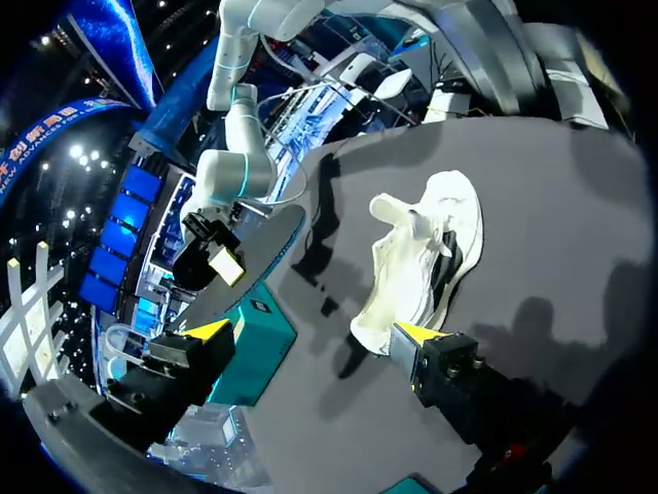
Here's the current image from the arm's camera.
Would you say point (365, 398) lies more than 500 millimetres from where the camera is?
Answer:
nope
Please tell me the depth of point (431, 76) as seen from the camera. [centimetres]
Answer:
79.3 centimetres
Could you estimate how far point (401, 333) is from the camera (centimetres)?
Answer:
9.2 centimetres
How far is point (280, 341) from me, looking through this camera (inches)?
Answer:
18.5 inches
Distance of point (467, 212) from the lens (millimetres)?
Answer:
248 millimetres
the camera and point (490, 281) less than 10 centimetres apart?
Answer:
nope
